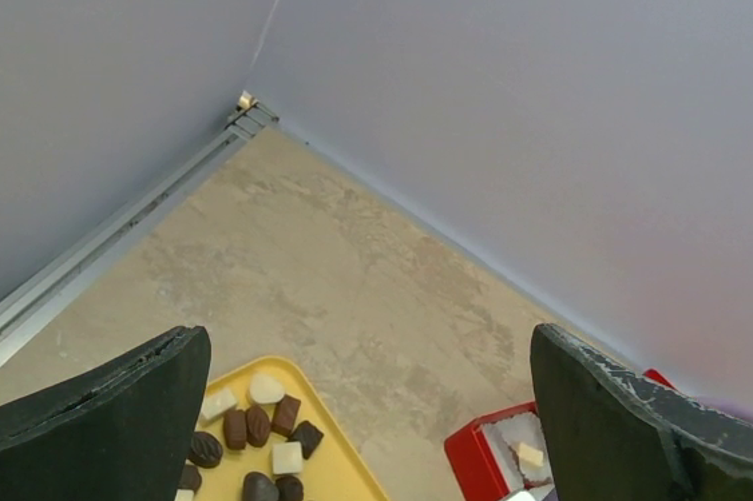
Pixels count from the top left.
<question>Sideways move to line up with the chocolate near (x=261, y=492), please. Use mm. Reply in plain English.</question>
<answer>The horizontal offset in the image from the tool tip to the chocolate near (x=261, y=492) is 105 mm left.</answer>
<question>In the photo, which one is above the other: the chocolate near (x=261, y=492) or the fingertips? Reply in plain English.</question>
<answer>The fingertips appear above the chocolate near (x=261, y=492) in the photo.</answer>
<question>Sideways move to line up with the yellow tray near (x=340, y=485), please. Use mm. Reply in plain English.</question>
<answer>The horizontal offset in the image from the tool tip to the yellow tray near (x=340, y=485) is 46 mm left.</answer>
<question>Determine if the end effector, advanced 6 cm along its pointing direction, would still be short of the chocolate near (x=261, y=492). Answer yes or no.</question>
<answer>yes</answer>
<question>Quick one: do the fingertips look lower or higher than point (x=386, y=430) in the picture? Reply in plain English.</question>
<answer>In the picture, the fingertips appear higher than point (x=386, y=430).</answer>
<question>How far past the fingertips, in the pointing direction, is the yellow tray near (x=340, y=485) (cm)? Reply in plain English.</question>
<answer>The forward distance from the fingertips along the gripper's pointing direction to the yellow tray near (x=340, y=485) is 10.9 cm.</answer>
